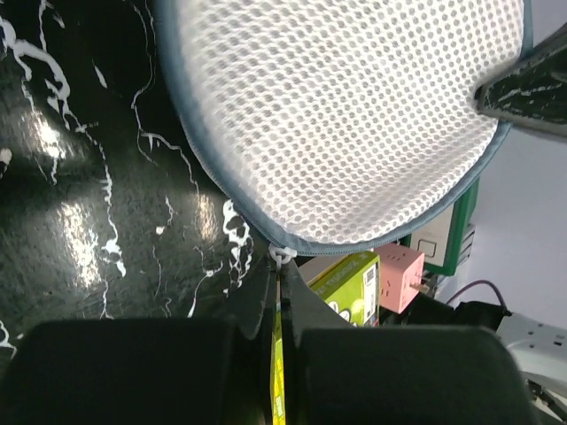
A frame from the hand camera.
(1) Taking 11cm as the threshold, is point (418, 160) beyond it from the camera? Yes or no?
Solution: Yes
(2) Distance from point (232, 302) to point (418, 160)? Report lengths in centimetres. Roughly is fine. Leave out the unit.
Solution: 12
(3) I'd like the distance from the camera to point (421, 196). Report lengths in centimetres. Roughly is fine. Leave out the unit.
Solution: 16
(4) From the camera, how far is point (157, 91)? Report lengths in centimetres. Roughly is fine. Leave out the unit.
Solution: 20
(5) How far back from the lens is point (232, 302)? Report lengths in centimetres. Roughly is fine. Leave out the unit.
Solution: 9
(6) Determine whether point (135, 373) is positioned farther from the camera than point (485, 38). Yes or no?
Solution: No
(7) How far back from the lens is point (531, 311)? Report lengths in centimetres. Roughly is fine. Leave out the unit.
Solution: 75
